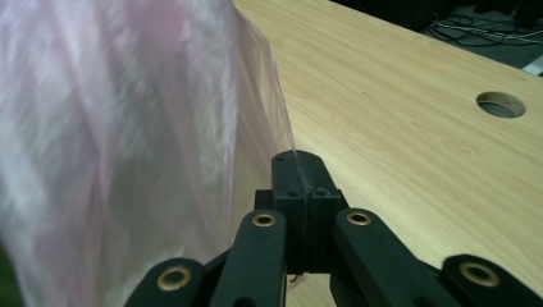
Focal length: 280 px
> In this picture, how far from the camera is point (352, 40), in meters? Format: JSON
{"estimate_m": 0.458}
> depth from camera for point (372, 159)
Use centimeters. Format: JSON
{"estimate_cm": 29.4}
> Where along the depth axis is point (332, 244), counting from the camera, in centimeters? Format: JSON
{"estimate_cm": 7.8}
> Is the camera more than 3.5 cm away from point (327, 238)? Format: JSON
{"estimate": true}
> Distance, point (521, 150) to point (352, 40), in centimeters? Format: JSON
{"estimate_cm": 28.1}
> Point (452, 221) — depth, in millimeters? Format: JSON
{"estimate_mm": 241}
